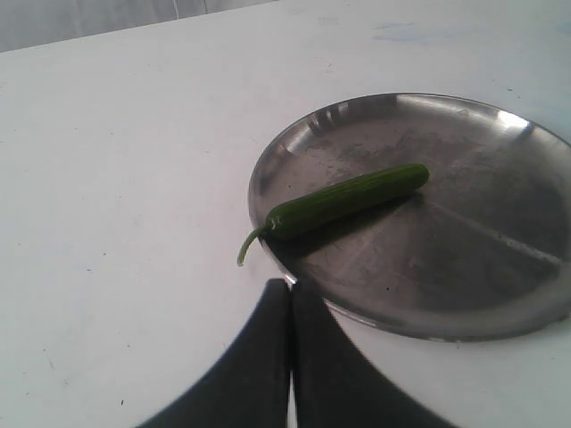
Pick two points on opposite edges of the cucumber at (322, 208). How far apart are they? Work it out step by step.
Physical size ≈ 14.6 cm
Opposite edges: (245, 241), (424, 165)
Apparent size = √((424 - 245)² + (241 - 165)²) = 194 px
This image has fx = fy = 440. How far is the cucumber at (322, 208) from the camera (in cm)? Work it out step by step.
Distance from the camera = focal length · physical size / apparent size = 440 · 14.6 / 194 = 33.1 cm
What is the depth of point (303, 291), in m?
0.107
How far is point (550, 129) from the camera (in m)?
0.384
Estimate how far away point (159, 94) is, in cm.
50.4
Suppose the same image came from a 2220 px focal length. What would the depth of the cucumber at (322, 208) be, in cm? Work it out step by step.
Distance from the camera = focal length · physical size / apparent size = 2220 · 14.6 / 194 = 167.1 cm
